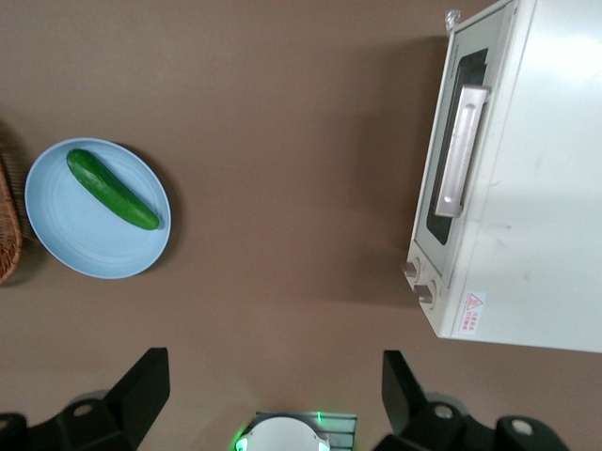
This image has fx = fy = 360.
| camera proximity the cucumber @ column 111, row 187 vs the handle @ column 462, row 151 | handle |
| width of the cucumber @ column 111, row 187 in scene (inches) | 1.6 |
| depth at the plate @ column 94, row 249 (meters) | 0.601 |
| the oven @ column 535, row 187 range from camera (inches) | 14.2 |
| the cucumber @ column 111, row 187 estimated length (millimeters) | 161 |
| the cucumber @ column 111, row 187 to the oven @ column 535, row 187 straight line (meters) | 0.549 |
